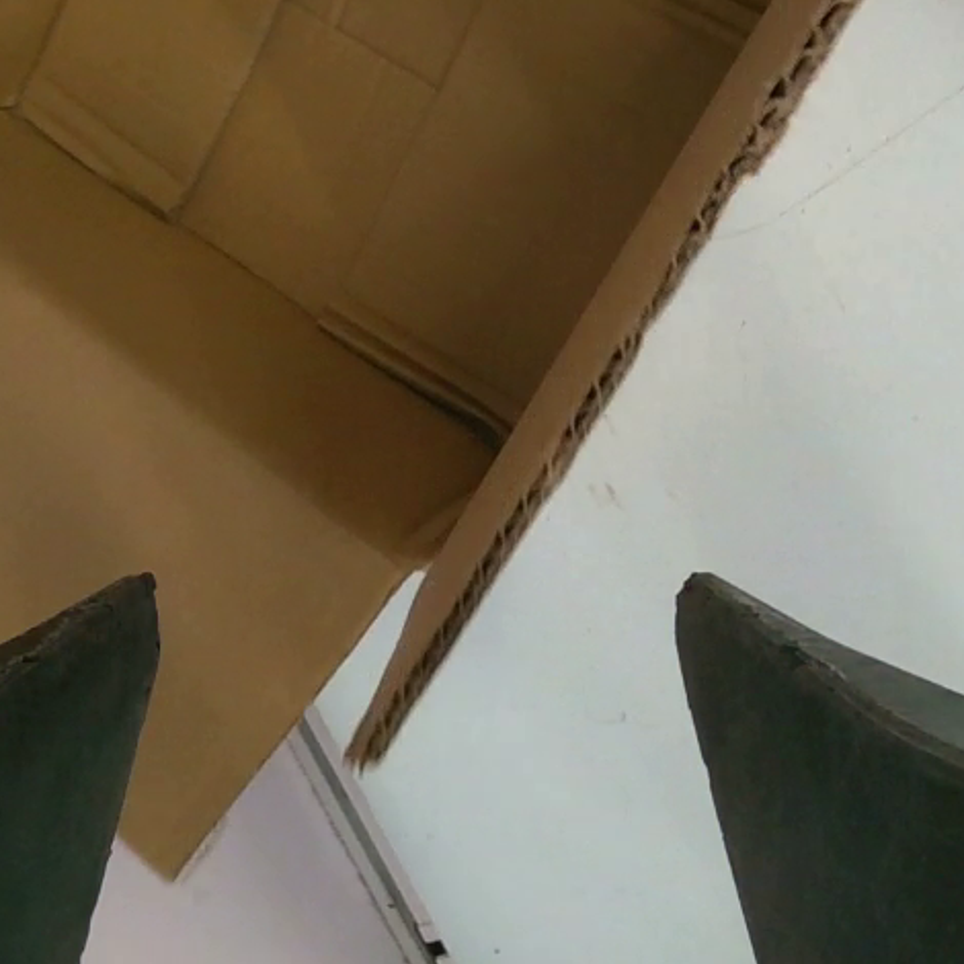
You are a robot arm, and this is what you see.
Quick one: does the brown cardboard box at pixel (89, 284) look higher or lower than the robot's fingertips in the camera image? higher
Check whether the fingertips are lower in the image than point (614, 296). yes
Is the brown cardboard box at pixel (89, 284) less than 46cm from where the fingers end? yes
